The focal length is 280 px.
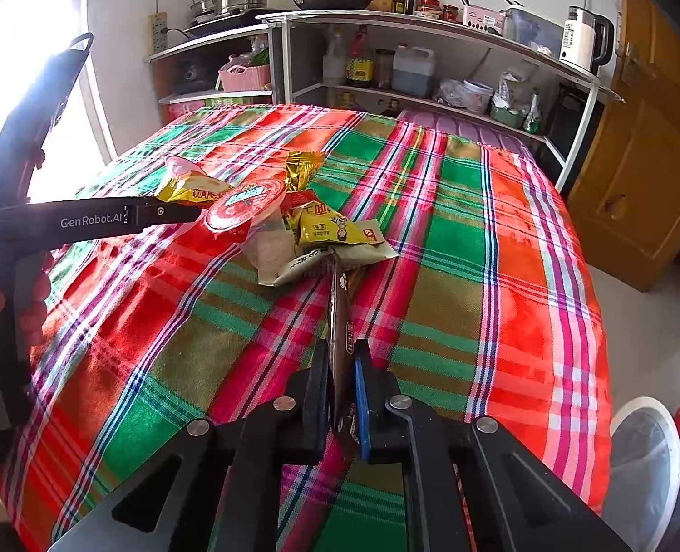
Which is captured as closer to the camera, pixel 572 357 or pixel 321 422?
pixel 321 422

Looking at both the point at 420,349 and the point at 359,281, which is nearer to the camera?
the point at 420,349

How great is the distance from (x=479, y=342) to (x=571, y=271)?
0.122m

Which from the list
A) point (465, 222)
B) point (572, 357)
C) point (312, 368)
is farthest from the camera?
point (465, 222)

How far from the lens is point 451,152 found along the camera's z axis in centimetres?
28.0

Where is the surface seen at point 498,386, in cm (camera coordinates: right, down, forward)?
(7.8, 5.4, 11.4)

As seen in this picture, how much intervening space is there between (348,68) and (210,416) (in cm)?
123.3

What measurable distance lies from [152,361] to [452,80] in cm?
123.2

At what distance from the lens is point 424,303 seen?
0.147 m

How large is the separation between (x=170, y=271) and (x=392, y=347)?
0.141 meters

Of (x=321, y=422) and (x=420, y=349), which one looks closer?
(x=321, y=422)

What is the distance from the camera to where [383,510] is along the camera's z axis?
0.082 m

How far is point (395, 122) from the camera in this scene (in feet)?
1.038

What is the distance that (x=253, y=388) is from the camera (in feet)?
0.381

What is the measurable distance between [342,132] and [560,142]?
39.73 inches

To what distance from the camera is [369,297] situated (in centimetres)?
14.9

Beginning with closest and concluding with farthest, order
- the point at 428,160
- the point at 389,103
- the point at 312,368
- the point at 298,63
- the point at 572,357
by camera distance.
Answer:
1. the point at 312,368
2. the point at 572,357
3. the point at 428,160
4. the point at 298,63
5. the point at 389,103

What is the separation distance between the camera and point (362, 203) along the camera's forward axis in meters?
0.207

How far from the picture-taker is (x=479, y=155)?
0.270 meters

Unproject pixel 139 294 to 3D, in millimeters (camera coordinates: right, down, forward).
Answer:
(-127, 11, 143)

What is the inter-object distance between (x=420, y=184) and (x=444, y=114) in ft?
3.294

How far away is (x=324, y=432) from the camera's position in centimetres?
7.0

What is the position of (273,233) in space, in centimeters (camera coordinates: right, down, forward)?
(-3.6, -2.3, 14.5)
